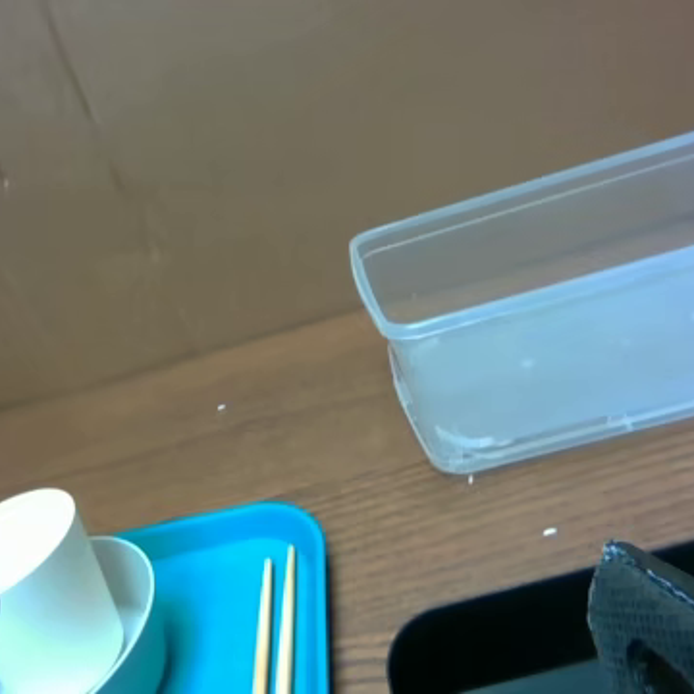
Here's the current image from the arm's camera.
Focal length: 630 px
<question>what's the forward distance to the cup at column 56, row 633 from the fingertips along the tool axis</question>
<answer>12.6 cm.</answer>
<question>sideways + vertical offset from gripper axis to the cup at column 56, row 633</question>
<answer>10.5 cm to the left / 16.1 cm down.</answer>
